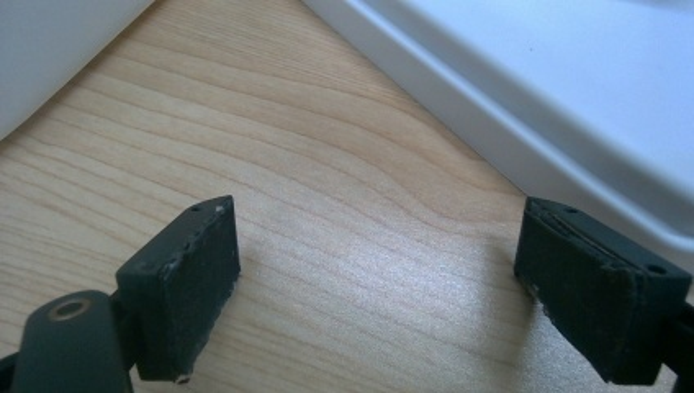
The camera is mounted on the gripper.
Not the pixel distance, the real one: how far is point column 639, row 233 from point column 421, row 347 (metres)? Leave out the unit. 0.066
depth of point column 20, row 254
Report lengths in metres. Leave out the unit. 0.107
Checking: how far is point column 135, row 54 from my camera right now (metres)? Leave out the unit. 0.147
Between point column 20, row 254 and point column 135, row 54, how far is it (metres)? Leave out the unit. 0.087
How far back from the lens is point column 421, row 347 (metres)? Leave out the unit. 0.096
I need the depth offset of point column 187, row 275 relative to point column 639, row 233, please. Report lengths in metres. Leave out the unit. -0.029
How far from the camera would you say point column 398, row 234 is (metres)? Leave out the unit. 0.111
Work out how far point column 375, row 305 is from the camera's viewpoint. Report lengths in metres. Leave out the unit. 0.101
